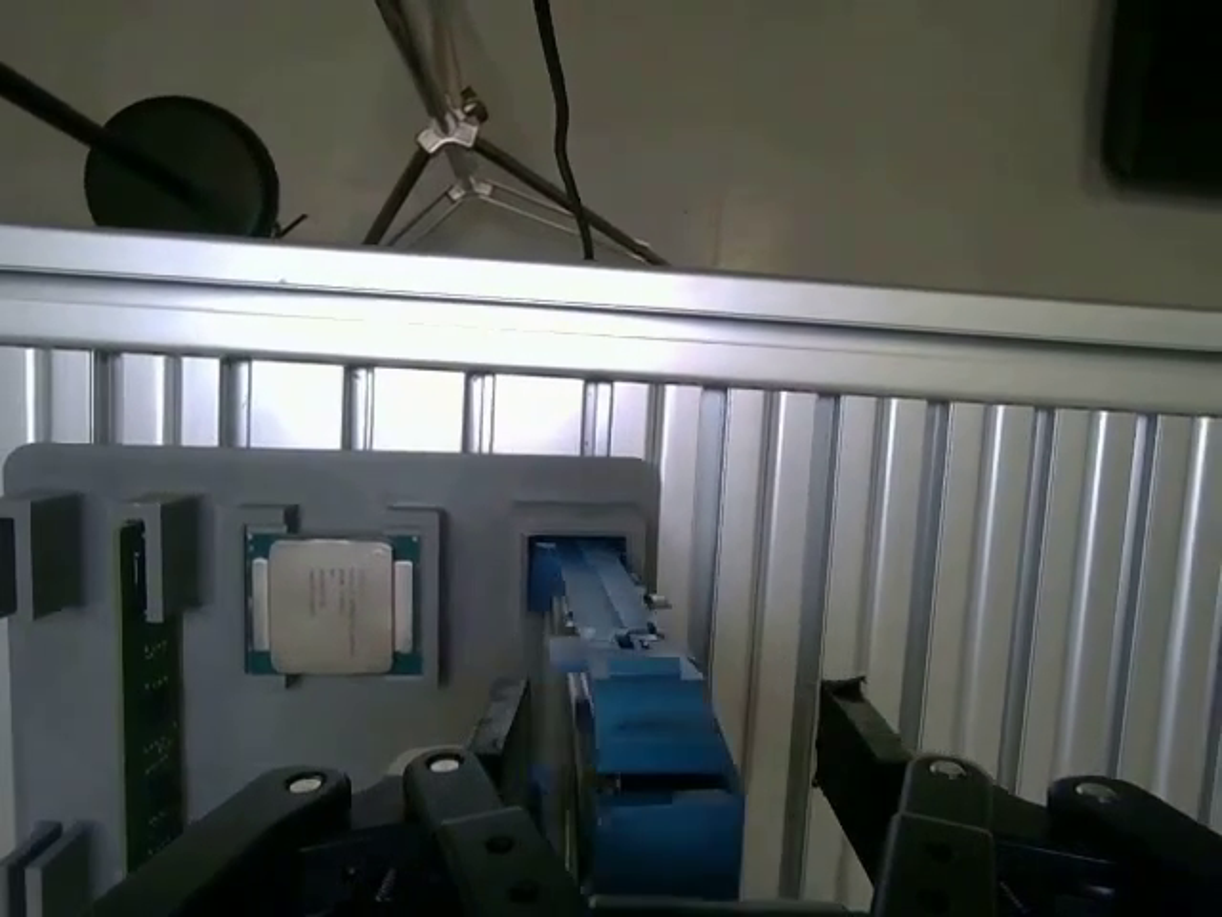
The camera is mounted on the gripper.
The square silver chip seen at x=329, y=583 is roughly 3.7 centimetres across.
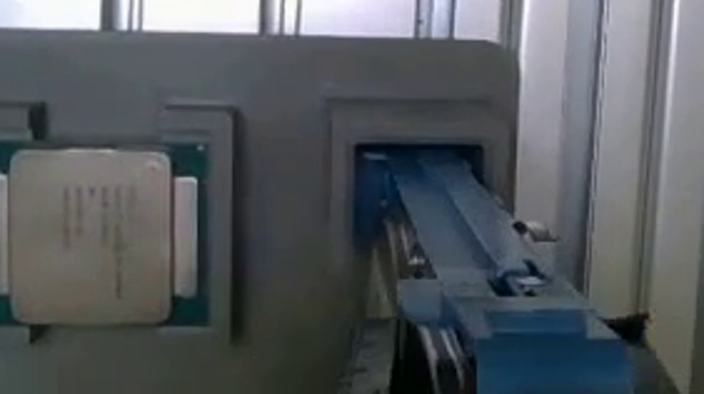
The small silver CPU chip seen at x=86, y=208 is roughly 3.7 centimetres across.
